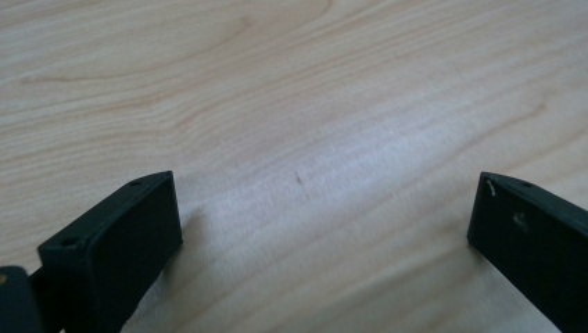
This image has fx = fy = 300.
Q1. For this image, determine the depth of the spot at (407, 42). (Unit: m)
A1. The spot at (407, 42) sits 0.135 meters from the camera.

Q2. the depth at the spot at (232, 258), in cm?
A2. Along the camera's viewing axis, the spot at (232, 258) is 9.3 centimeters out.

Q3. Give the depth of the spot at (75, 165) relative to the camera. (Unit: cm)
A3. Along the camera's viewing axis, the spot at (75, 165) is 10.7 centimeters out.

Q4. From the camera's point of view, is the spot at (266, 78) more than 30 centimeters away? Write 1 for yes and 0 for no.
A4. 0

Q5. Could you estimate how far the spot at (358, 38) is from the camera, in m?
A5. Relative to the camera, the spot at (358, 38) sits at a depth of 0.137 meters.

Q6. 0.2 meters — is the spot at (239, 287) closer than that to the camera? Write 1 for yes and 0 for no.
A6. 1

